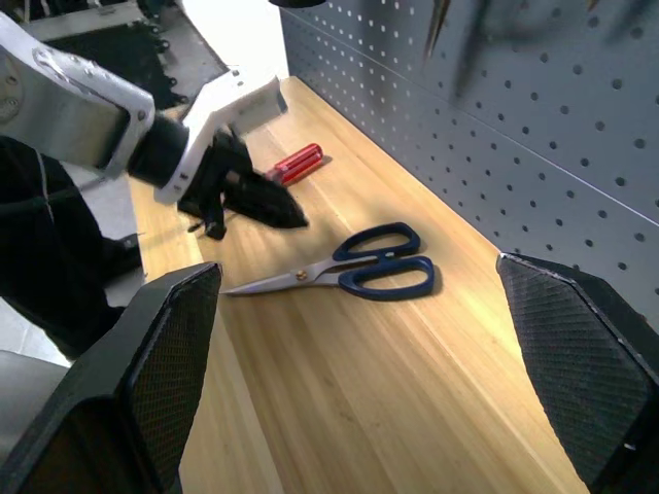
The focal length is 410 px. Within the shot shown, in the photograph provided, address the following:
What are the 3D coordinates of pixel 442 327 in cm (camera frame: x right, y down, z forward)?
(9.0, 6.3, 30.9)

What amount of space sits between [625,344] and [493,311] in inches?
10.56

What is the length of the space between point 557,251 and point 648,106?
5.16 inches

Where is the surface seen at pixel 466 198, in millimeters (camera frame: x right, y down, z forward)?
(137, -46, 387)

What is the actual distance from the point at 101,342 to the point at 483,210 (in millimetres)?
364

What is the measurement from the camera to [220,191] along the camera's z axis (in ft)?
1.009

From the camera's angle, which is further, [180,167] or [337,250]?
[337,250]

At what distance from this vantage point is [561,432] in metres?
0.077

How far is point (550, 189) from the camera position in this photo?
0.974ft

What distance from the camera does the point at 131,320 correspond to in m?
0.070

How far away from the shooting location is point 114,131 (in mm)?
253

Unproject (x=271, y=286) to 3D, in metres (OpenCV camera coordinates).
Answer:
(-0.046, 0.035, 0.350)

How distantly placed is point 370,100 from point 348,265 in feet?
0.796

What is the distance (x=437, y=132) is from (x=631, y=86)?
0.189 m

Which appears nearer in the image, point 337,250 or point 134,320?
point 134,320

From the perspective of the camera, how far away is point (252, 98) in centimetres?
27.4

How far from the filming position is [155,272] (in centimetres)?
38.7

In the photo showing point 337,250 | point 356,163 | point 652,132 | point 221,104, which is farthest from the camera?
point 356,163

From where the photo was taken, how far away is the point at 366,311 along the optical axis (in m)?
0.329

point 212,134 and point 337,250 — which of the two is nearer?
point 212,134

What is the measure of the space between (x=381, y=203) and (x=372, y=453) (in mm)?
251

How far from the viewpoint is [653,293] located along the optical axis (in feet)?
0.825

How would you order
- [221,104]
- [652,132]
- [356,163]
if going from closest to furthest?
[652,132], [221,104], [356,163]
